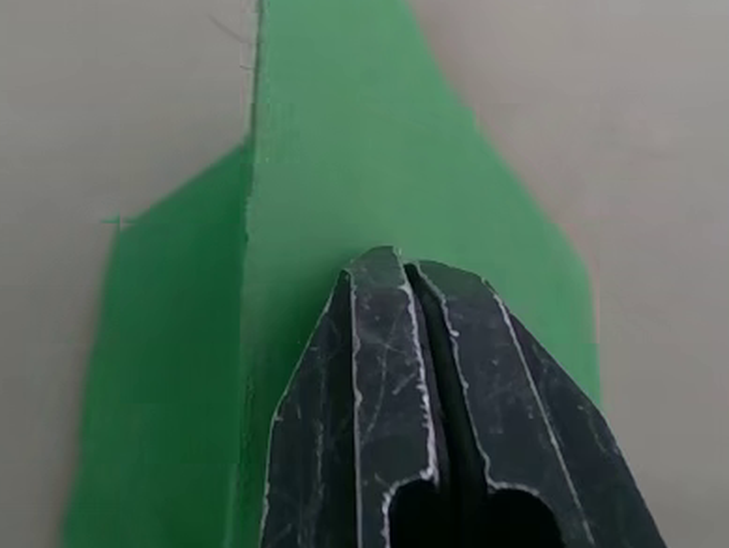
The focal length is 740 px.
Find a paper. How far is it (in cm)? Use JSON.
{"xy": [366, 156], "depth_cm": 12.2}
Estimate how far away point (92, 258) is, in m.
0.14
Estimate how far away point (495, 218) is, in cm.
13.3
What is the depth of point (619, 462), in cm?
6.2
